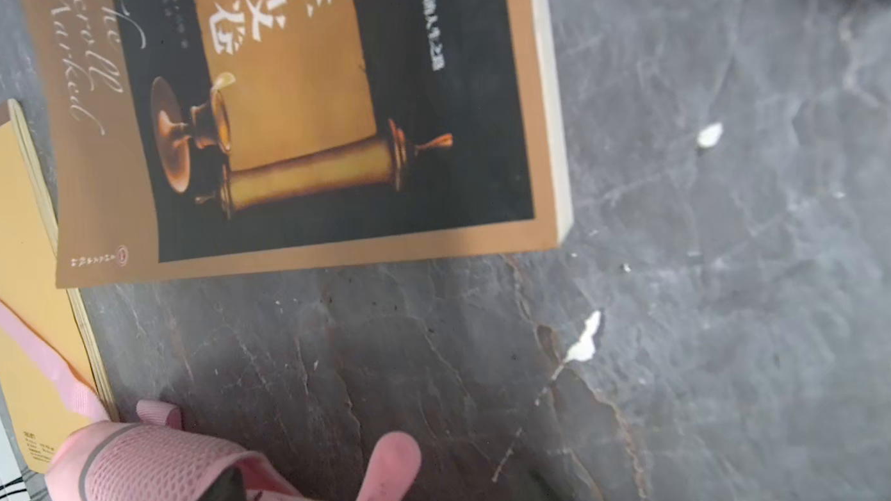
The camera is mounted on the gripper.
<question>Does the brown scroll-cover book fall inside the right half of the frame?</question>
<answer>No.</answer>
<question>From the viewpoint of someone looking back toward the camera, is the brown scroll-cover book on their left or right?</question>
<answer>Right.</answer>
